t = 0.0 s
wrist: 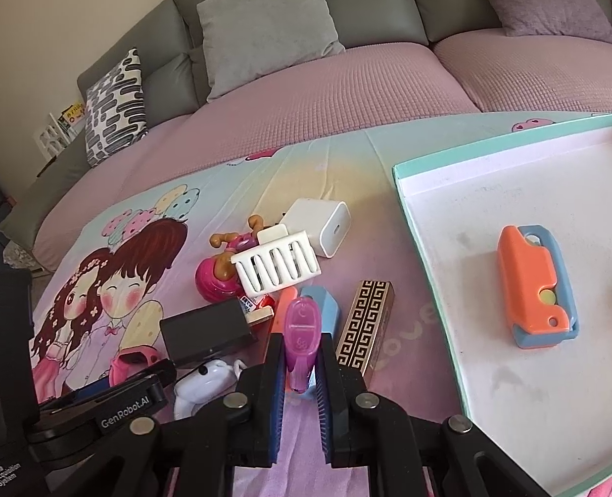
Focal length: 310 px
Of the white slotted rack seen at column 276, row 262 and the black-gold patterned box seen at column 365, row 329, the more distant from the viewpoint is the white slotted rack.
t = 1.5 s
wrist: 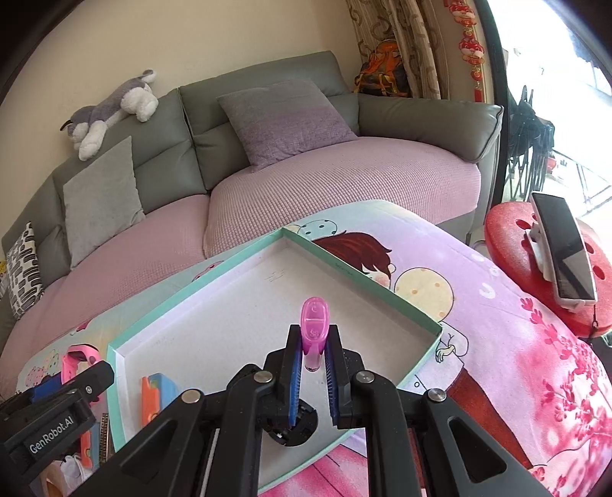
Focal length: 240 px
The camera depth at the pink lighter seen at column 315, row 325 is 4 inches.
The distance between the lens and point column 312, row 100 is 28 inches.
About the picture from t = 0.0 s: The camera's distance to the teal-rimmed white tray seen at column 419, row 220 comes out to 8 inches.
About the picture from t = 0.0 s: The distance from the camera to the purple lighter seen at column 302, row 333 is 4 inches.
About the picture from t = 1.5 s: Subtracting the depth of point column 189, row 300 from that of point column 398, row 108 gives 19 inches.
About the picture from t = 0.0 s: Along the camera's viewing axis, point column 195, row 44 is 36 inches out.
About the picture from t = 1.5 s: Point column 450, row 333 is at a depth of 7 inches.
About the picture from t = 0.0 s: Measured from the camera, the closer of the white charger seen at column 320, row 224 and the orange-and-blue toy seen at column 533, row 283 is the orange-and-blue toy.
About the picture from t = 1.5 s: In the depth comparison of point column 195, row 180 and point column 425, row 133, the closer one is point column 425, row 133.
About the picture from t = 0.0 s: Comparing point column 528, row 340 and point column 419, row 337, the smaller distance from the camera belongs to point column 528, row 340.
